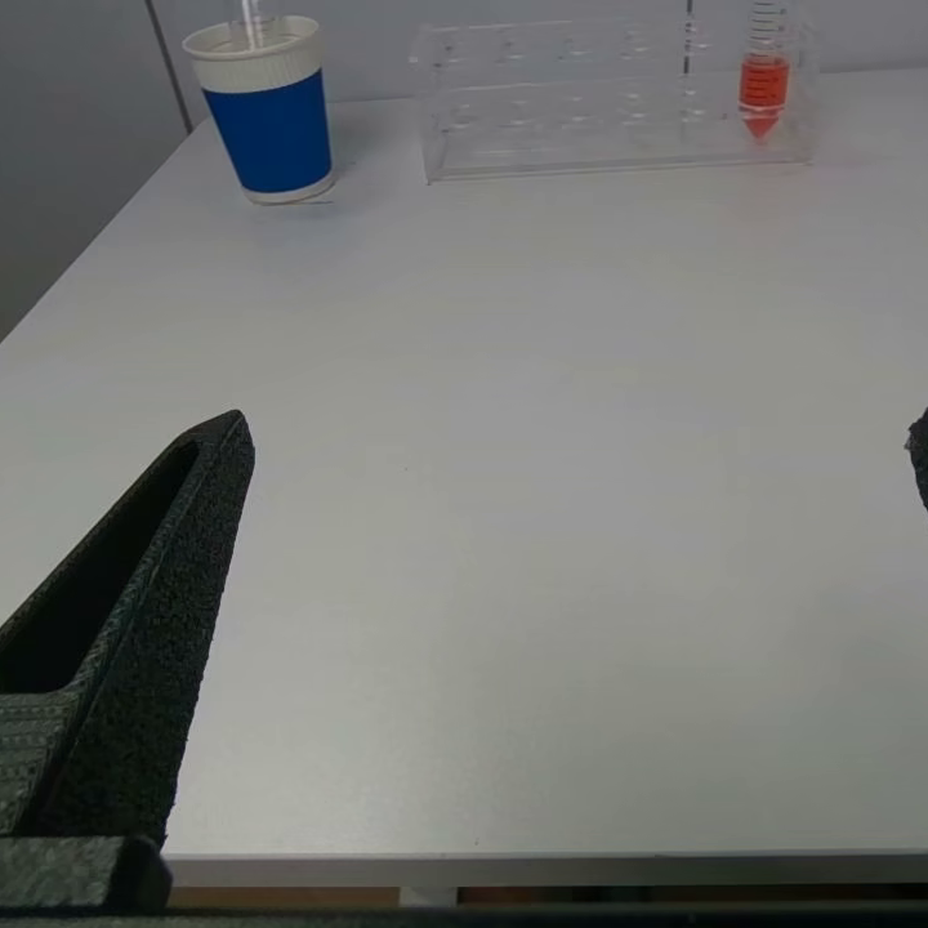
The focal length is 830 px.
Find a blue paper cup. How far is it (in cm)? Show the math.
Location: (258, 66)
Opposite edges: (214, 118), (324, 104)
Span in pixels = √((324 - 214)² + (118 - 104)²) = 111 px
Physical span ≈ 6.4 cm
Distance from the camera = focal length × physical span / span in pixels = 830 × 6.4 / 111 = 47.9 cm
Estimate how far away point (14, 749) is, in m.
0.067
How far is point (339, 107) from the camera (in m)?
0.646
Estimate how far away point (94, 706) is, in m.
0.073
